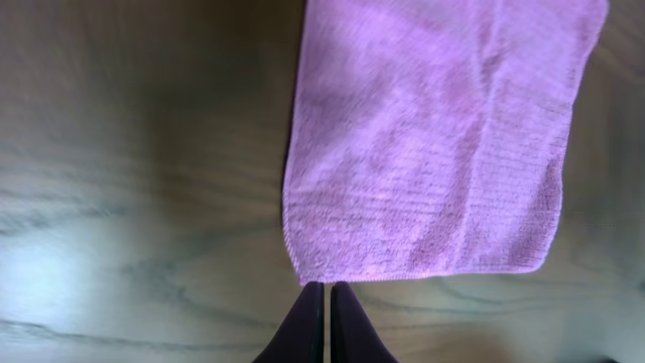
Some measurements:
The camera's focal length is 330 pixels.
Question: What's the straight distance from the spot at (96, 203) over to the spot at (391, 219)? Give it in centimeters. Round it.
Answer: 18 cm or so.

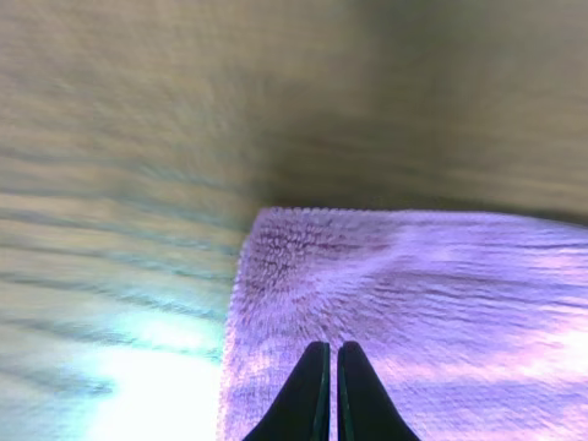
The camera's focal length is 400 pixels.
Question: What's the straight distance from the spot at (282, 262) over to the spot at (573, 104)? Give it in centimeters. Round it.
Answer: 13 cm or so.

